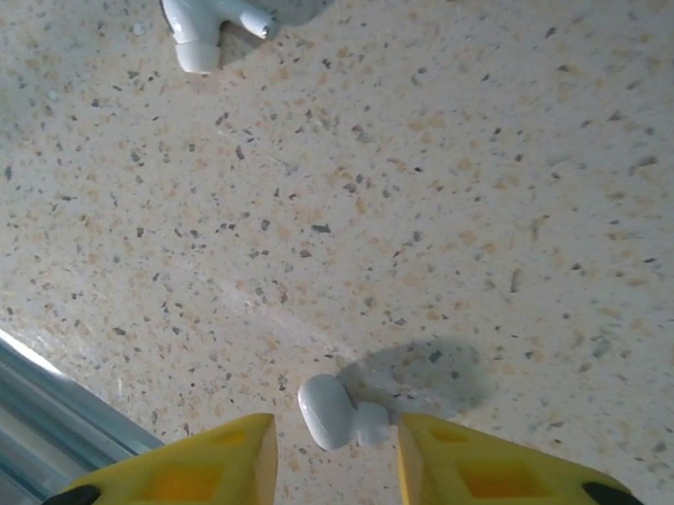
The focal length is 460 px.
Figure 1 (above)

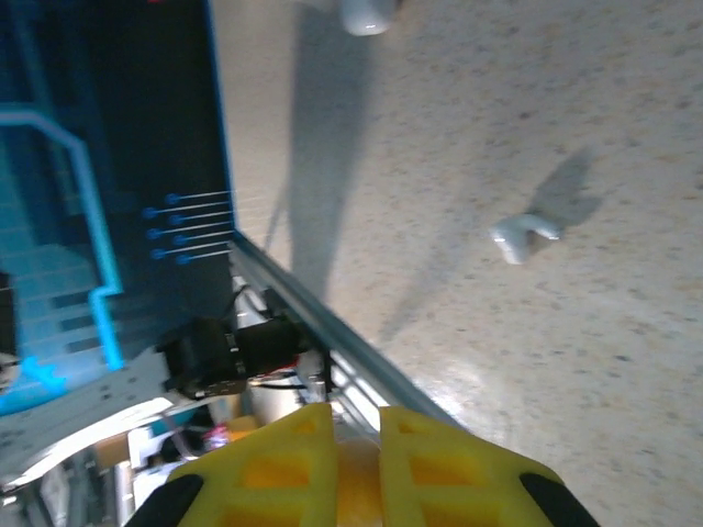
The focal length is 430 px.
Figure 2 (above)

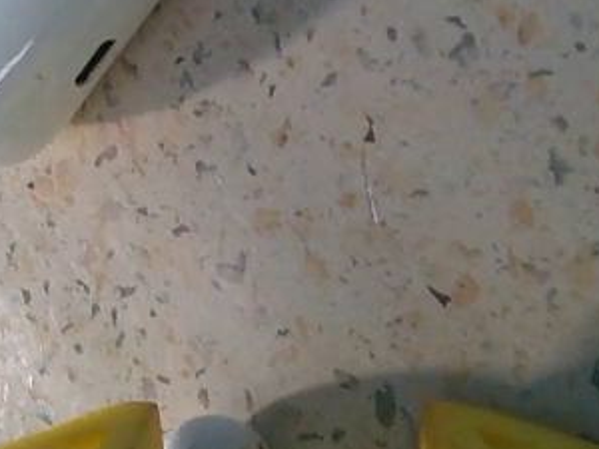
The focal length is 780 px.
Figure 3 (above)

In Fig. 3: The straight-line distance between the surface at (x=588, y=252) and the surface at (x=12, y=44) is 2.9 inches.
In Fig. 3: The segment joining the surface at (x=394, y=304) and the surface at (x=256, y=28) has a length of 1.6 inches.
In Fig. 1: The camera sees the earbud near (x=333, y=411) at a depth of 5.1 inches.
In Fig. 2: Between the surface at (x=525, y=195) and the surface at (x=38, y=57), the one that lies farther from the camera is the surface at (x=38, y=57).
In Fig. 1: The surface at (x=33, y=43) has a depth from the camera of 6.2 inches.
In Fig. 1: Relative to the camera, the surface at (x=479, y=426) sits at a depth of 5.0 inches.
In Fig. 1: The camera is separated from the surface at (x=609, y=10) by 4.2 inches.
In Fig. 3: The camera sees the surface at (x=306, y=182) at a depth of 4.0 inches.
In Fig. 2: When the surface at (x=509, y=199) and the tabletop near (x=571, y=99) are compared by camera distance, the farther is the surface at (x=509, y=199).
